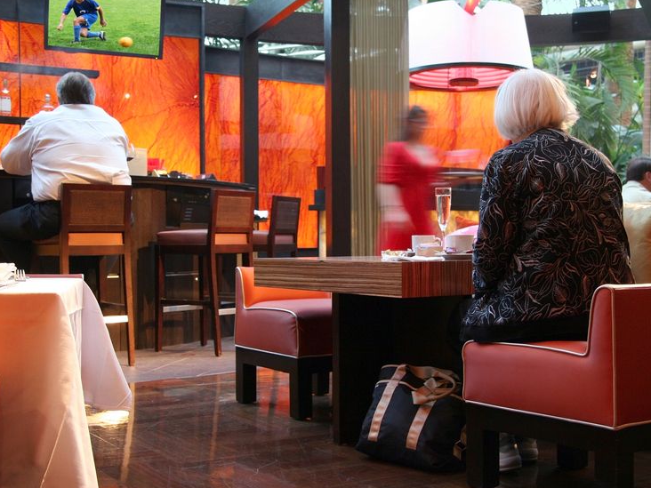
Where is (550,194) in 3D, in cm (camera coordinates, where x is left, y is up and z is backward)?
(-70, 15, -252)

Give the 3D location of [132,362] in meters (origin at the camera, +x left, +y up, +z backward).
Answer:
(1.23, -0.75, -5.24)

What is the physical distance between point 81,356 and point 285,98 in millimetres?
8893

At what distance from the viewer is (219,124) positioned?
10.9 m

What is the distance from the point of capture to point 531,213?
2535mm

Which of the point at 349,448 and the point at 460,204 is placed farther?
the point at 460,204

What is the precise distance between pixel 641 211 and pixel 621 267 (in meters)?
1.04

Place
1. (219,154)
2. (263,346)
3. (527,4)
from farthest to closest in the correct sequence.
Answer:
1. (527,4)
2. (219,154)
3. (263,346)

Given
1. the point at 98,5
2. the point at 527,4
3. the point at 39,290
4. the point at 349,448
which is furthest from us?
the point at 527,4

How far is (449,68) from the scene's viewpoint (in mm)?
5448

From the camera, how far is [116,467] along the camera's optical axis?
2.93m

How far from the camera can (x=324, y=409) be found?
13.0ft

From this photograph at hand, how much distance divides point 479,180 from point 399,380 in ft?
19.0

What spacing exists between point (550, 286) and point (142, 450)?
1683 mm

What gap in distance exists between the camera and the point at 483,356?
101 inches

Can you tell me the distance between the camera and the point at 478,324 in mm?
2596

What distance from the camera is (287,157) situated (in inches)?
452

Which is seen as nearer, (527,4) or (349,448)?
(349,448)

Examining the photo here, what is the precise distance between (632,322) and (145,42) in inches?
293

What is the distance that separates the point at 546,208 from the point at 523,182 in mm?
109

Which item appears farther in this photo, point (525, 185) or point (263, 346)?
point (263, 346)

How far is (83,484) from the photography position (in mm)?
1993

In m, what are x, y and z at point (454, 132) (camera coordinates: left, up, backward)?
(-2.10, 1.80, -13.21)
